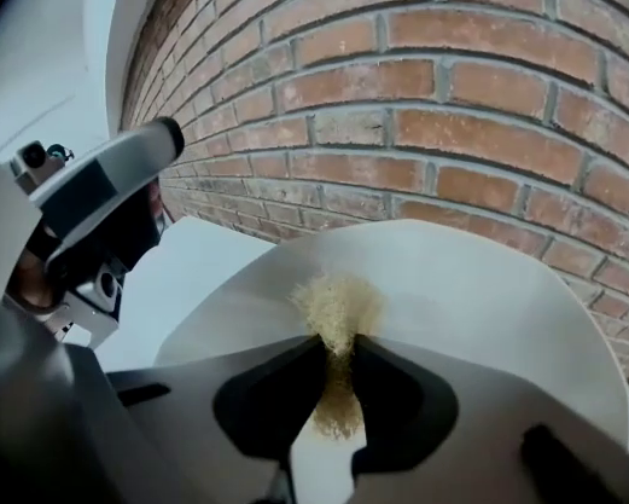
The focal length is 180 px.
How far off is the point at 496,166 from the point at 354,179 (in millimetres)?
198

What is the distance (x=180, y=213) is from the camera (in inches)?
46.24

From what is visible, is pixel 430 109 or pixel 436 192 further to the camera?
pixel 436 192

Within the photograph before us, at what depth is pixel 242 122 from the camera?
0.323 meters

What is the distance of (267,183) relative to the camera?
401mm

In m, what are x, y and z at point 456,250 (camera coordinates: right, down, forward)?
(0.121, 0.000, 0.128)

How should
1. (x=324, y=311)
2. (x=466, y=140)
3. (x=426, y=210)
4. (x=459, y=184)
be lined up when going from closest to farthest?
(x=324, y=311) → (x=466, y=140) → (x=459, y=184) → (x=426, y=210)

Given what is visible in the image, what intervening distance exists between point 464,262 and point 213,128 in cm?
57.1

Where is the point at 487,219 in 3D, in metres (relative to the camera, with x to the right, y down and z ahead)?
(0.229, -0.043, 0.178)

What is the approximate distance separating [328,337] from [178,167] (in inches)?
37.65

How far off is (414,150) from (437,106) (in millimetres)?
60

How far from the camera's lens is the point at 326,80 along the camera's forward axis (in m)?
0.189

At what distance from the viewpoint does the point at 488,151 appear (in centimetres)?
13.4

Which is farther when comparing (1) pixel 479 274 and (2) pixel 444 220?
(2) pixel 444 220

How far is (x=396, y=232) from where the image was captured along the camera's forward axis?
152 mm

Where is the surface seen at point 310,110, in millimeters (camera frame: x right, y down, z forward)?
(-11, -211, 232)

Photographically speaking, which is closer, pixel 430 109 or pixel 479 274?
pixel 479 274

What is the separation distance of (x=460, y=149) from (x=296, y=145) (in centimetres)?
25.1

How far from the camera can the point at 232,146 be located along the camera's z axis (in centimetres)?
39.0

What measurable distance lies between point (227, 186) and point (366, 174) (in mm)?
443

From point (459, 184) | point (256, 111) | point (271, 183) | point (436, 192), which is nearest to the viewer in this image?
point (459, 184)

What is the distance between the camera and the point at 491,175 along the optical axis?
0.478ft

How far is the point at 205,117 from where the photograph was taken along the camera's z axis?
375mm
